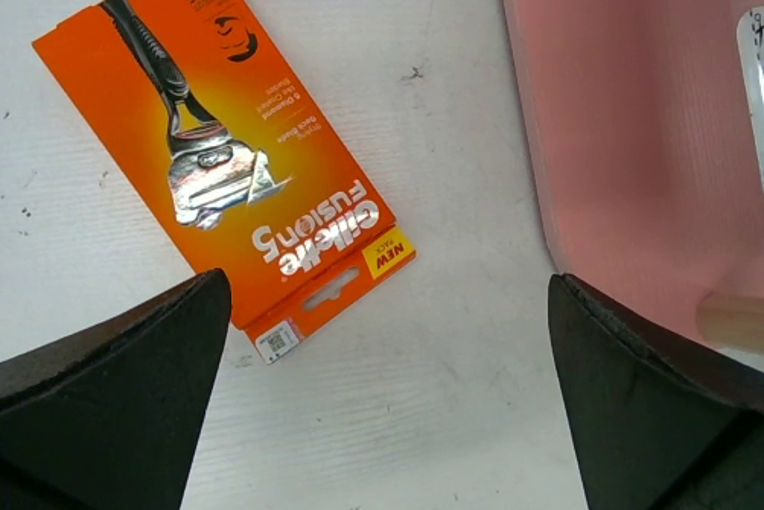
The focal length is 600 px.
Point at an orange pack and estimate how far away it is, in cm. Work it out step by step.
Position in the image: (172, 69)
Edges: (149, 205), (306, 92)
Span in pixels = √((306 − 149)² + (205 − 92)²) = 193 px
True span ≈ 9.7 cm
Depth = focal length × true span / span in pixels = 600 × 9.7 / 193 = 30.2 cm
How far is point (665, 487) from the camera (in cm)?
8.2
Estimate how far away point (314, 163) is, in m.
0.312
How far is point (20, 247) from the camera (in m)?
0.304
